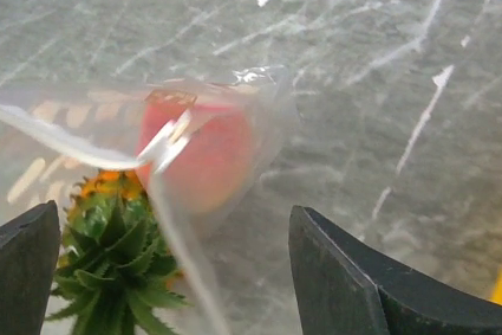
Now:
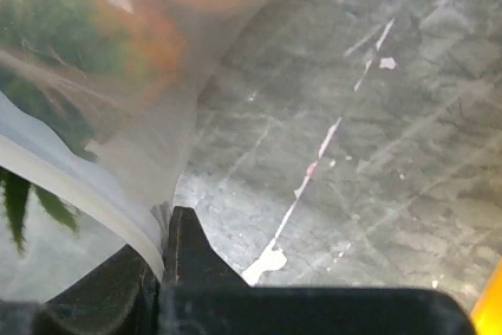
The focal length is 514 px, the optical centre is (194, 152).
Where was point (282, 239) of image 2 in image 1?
out of view
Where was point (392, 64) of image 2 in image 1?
hidden
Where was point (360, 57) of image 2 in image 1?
hidden
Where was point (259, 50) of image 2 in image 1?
[267, 247]
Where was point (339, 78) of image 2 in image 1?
hidden
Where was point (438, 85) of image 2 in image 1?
hidden
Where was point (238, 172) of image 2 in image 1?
out of view
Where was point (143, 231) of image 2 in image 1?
moved
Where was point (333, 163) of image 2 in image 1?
out of view
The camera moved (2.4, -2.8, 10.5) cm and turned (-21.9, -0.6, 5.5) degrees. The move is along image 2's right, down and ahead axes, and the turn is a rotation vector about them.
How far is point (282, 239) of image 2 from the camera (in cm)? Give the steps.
In image 1: out of view, so can't triangulate
Depth ~ 29.4 cm
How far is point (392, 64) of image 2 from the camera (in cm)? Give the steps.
In image 1: hidden, so can't triangulate
Depth ~ 27.1 cm
